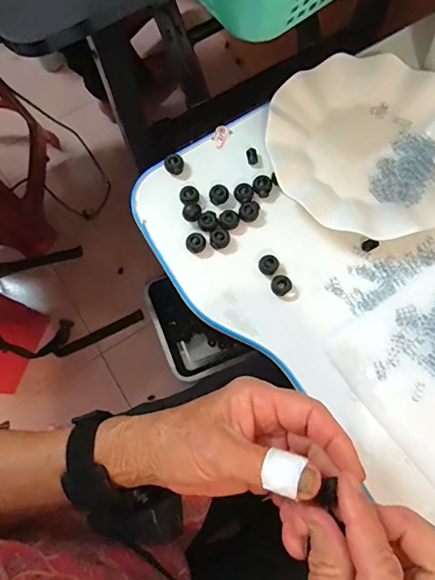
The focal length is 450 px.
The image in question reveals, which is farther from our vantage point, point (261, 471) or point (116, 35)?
point (116, 35)

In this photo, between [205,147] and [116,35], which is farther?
[116,35]

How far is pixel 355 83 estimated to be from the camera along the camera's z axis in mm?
431

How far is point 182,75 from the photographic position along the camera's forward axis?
560 millimetres

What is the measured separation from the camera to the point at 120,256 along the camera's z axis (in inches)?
42.73

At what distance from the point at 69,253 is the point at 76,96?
0.466m

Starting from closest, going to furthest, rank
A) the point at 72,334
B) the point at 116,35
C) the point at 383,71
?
1. the point at 383,71
2. the point at 116,35
3. the point at 72,334

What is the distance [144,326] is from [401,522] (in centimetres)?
86.7

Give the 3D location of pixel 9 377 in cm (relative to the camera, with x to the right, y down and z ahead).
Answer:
(-43.1, 18.0, 93.6)

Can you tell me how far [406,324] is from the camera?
1.227 feet

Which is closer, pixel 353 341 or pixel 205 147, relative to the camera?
pixel 353 341

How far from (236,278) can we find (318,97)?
0.624 feet

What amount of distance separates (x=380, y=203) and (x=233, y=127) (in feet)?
0.515

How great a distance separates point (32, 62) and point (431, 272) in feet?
3.873

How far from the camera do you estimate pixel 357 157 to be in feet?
1.378

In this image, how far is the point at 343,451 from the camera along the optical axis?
0.261 metres

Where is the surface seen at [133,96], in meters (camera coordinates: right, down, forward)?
(-0.102, -0.235, 0.548)

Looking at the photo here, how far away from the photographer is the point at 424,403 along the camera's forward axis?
0.359 m

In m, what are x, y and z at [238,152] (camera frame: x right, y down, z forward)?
(0.020, -0.131, 0.433)

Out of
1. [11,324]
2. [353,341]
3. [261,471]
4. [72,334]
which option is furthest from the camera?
[72,334]

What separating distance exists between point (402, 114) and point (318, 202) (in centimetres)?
12.8

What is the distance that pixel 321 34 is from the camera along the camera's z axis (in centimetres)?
59.0

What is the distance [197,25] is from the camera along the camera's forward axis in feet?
1.711
